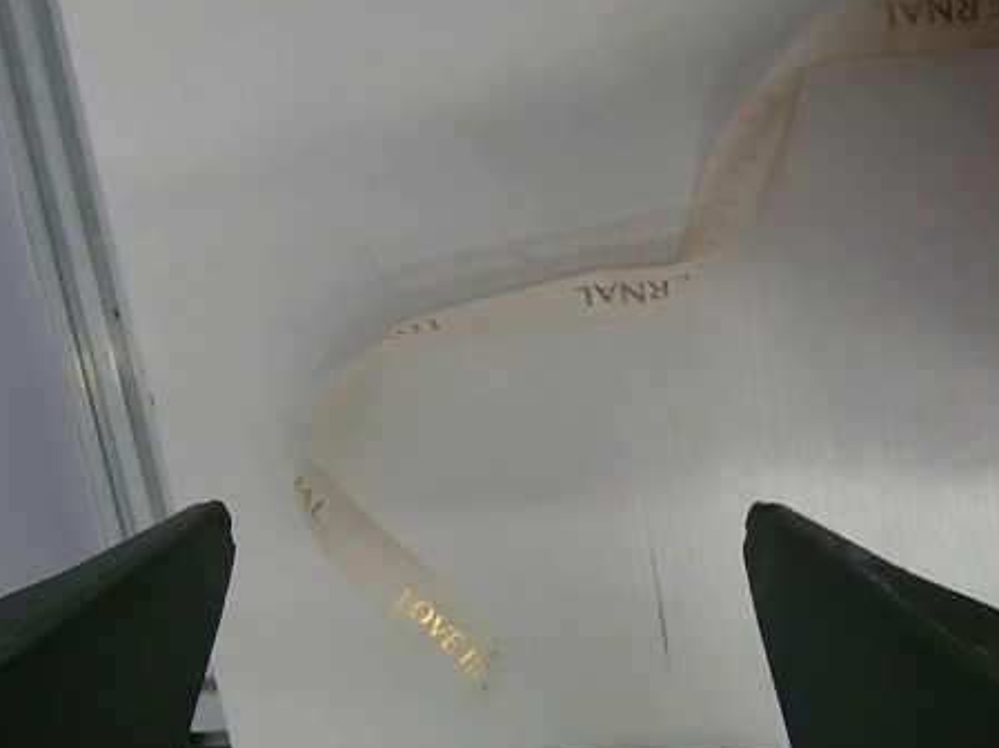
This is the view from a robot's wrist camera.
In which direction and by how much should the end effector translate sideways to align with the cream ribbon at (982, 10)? Right: 6.5 inches
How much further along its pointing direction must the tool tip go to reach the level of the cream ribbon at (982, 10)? About 8.2 inches
